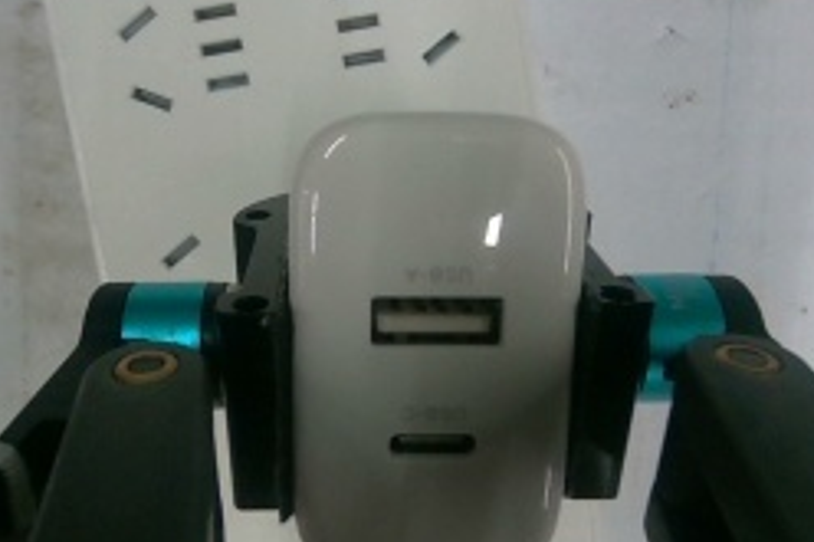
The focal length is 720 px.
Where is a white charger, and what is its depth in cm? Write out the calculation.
Location: (434, 369)
Edges: (293, 346), (572, 346)
Size in the image = 572 - 293 = 279 px
Actual size ≈ 3.5 cm
Distance = focal length × actual size / size in the image = 720 × 3.5 / 279 = 9.0 cm
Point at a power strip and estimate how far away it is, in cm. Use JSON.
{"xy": [287, 24], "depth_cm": 13.0}
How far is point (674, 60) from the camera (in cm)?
16.0
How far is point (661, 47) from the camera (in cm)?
16.0
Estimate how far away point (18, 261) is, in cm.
16.3
